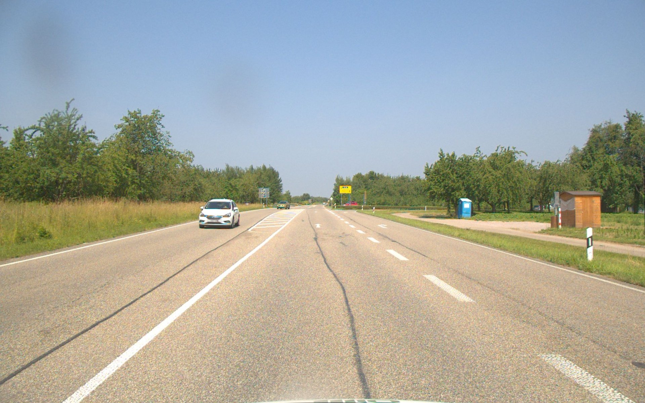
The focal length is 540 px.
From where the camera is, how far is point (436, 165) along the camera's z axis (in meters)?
65.7

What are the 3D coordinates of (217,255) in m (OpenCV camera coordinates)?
(-3.07, 1.51, 15.07)

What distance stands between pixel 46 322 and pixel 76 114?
36429 mm

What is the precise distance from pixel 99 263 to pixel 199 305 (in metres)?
6.05

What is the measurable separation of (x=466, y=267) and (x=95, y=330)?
28.7 ft

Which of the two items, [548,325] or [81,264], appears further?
[81,264]

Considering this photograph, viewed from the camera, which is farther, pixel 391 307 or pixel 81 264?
pixel 81 264

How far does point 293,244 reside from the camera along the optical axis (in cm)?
1887

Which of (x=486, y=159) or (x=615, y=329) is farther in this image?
(x=486, y=159)

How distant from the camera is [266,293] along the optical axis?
29.1ft

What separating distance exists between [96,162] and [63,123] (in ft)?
11.2

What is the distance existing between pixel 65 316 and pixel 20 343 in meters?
1.40

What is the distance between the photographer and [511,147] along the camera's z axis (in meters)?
66.8

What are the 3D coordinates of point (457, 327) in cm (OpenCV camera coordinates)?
(159, 150, 663)

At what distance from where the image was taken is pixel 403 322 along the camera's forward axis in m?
6.84

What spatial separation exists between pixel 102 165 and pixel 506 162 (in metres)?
53.3

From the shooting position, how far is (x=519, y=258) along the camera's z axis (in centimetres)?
1488

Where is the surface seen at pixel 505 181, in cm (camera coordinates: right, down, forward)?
(2118, -193, 6453)

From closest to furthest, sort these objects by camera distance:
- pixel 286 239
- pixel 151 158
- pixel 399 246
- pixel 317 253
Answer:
pixel 317 253 < pixel 399 246 < pixel 286 239 < pixel 151 158

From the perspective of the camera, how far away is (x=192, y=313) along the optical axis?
7336 mm

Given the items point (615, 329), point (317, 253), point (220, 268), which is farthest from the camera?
point (317, 253)

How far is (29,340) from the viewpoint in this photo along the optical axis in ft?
19.2

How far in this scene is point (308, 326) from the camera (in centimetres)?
646
